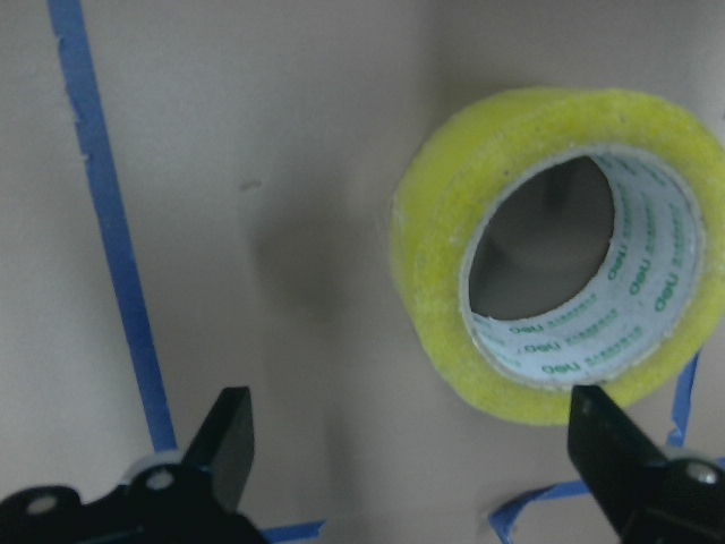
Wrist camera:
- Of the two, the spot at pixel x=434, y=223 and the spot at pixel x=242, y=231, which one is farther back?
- Looks like the spot at pixel x=242, y=231.
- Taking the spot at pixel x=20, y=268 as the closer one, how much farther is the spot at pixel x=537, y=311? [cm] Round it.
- by 4 cm
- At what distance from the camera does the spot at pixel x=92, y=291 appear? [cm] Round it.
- Maybe 19 cm.
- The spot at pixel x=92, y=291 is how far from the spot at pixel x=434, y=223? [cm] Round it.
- Best guess: 13 cm.
